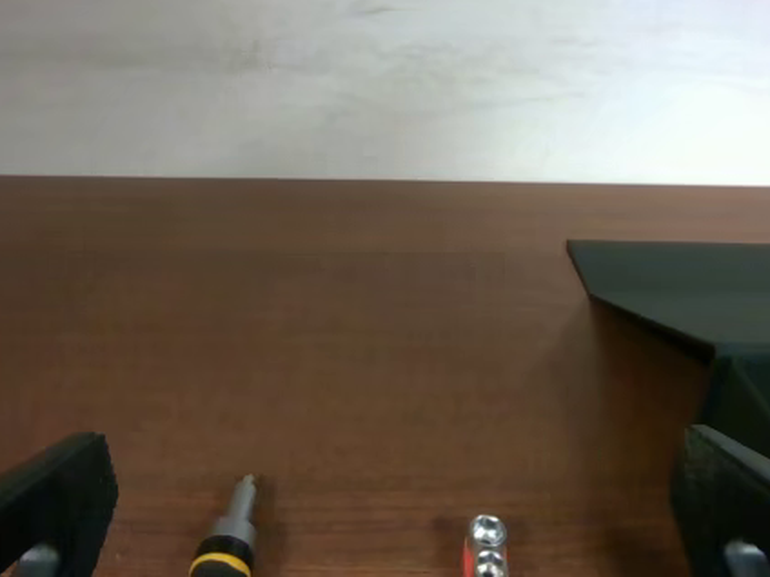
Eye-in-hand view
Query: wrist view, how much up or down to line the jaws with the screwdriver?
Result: down: 0.142 m
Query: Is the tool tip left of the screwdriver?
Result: nope
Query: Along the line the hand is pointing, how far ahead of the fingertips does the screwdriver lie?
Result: 0.090 m
